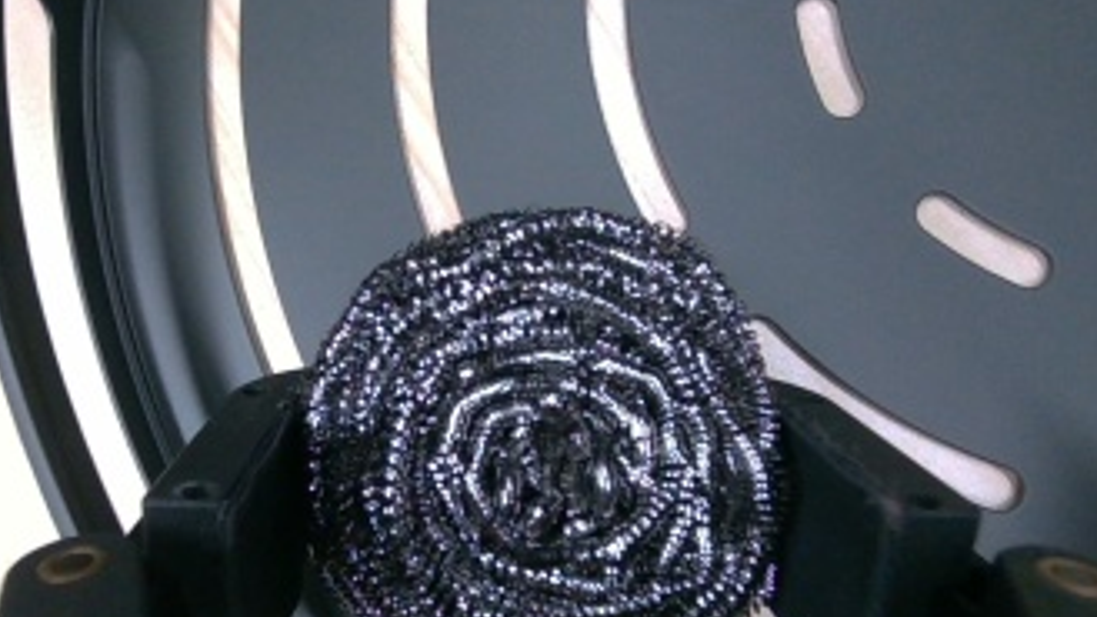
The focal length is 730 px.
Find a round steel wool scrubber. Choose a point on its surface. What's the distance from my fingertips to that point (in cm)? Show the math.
Where the fingertips would meet: at (506, 408), depth: about 11.2 cm
Round steel wool scrubber: at (545, 421), depth: about 6.6 cm
Ahead = object depth - fingertip depth = 6.6 - 11.2 = -4.6 cm
Right of the fingertips: about 0.0 cm
Down from the fingertips: about -0.1 cm
Distance = sqrt(ahead^2 + right^2 + down^2) = sqrt((-4.6)^2 + 0.0^2 + (-0.1)^2) = 4.6 cm
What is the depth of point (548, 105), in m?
0.145
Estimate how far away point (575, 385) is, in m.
0.066
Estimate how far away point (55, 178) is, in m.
0.157
